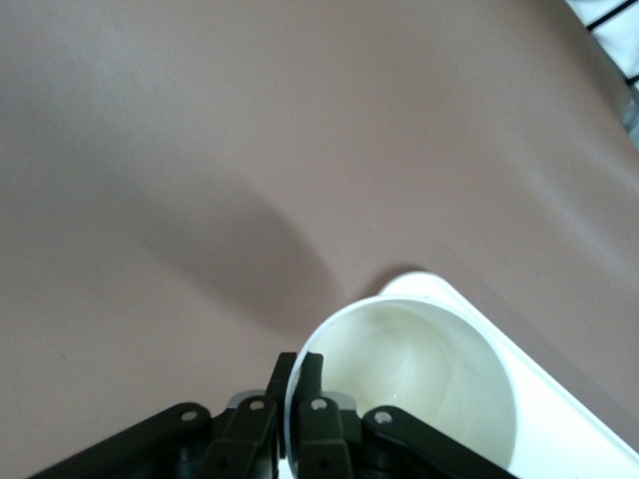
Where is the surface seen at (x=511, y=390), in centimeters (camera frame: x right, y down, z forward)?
(6.6, 5.2, 13.5)

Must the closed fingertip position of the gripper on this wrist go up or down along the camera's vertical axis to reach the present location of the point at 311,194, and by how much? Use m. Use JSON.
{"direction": "up", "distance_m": 0.097}

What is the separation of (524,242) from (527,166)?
5.8 centimetres

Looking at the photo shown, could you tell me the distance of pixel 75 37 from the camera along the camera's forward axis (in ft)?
0.825

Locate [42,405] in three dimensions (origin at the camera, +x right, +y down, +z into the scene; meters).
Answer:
(-0.186, 0.107, 0.255)

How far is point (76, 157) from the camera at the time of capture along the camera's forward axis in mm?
253

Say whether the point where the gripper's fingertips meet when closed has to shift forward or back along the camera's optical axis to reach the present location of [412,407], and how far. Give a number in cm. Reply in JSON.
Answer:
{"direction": "forward", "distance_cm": 2.2}

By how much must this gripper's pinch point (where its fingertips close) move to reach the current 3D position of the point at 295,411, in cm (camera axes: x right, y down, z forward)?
(0.1, -0.8, -3.9)

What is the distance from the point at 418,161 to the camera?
0.922ft

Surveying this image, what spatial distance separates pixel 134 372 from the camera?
10.29 inches

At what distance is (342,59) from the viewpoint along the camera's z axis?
0.273 m

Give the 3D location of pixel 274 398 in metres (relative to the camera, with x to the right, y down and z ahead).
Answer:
(-0.016, 0.051, 0.127)

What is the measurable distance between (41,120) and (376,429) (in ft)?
0.914

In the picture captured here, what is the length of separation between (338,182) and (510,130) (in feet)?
0.450

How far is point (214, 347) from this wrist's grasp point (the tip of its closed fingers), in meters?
0.122

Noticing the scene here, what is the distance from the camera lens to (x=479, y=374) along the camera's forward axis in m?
0.151

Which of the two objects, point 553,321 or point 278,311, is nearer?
point 278,311

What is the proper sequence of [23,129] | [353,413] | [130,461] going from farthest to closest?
[23,129] → [353,413] → [130,461]

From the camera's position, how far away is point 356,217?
27.7 centimetres

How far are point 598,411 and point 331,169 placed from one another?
0.283 meters

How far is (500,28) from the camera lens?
0.939ft

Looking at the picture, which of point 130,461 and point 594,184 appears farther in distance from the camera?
point 594,184

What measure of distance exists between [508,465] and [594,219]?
246 millimetres

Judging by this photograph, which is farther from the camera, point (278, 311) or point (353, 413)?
point (278, 311)

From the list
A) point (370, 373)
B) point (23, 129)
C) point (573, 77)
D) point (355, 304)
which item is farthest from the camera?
point (573, 77)

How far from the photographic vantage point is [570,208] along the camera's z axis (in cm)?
29.6

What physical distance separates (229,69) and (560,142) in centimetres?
25.1
